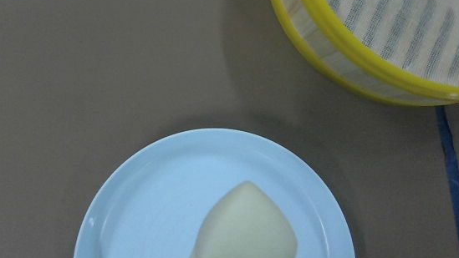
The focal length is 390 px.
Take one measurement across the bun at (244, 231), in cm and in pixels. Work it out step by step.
Physical size ≈ 4.2 cm
Endpoints: (199, 231), (293, 231)
Size in the image = 293 - 199 = 94 px
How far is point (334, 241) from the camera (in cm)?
26.3
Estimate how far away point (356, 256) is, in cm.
27.3
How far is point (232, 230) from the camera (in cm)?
15.7
